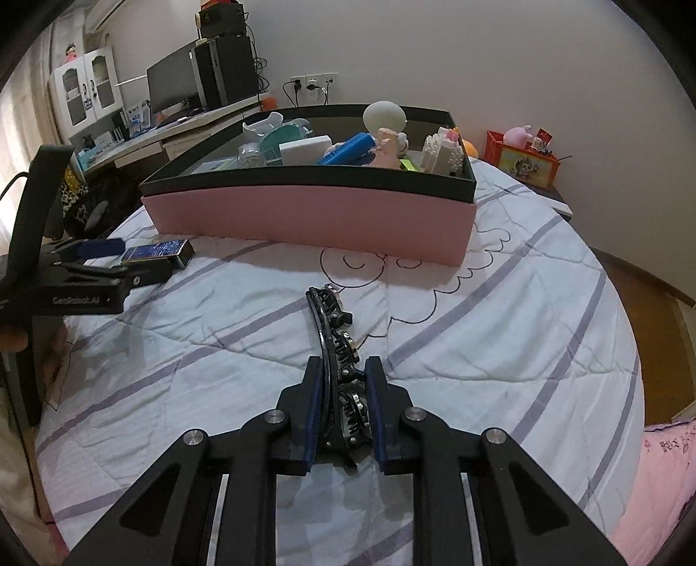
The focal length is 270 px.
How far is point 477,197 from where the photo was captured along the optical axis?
210mm

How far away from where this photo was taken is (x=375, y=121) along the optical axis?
0.234 m

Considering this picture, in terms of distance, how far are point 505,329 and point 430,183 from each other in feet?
0.283

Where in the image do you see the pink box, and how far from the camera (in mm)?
(305,218), 165 mm

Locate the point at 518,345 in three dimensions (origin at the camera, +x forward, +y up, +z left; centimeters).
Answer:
(11.5, -2.4, -9.1)

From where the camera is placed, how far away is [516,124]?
2.772 ft

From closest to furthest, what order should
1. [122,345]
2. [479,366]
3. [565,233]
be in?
[479,366] → [122,345] → [565,233]

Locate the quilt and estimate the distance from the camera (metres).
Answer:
[500, 348], 0.115 metres

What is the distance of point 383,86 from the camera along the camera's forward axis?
36.79 inches

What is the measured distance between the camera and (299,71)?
949 mm

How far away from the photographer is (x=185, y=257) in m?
0.177

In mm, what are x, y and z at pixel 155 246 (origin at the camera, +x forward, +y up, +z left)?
(181, 43, 156)

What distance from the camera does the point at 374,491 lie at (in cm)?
8.2

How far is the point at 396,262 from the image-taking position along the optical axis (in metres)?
0.163

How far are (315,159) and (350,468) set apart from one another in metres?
0.237

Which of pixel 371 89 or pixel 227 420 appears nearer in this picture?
pixel 227 420

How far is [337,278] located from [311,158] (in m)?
0.137

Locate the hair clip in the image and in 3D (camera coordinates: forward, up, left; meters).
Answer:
(333, 331), at (0.125, -0.016, 0.004)

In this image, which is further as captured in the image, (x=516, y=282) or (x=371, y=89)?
(x=371, y=89)

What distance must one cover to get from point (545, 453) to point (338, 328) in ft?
0.390
